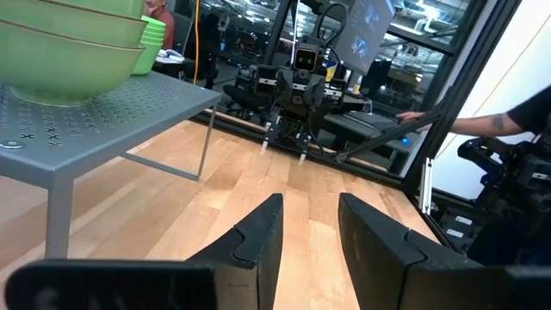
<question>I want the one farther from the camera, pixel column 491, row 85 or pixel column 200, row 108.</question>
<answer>pixel column 491, row 85</answer>
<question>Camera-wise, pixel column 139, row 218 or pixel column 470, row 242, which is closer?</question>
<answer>pixel column 139, row 218</answer>
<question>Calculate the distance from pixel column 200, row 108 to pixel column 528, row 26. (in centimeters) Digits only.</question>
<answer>277.6</answer>
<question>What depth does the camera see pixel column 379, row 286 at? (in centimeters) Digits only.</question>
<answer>7.3</answer>
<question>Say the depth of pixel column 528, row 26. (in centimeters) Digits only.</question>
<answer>207.0</answer>
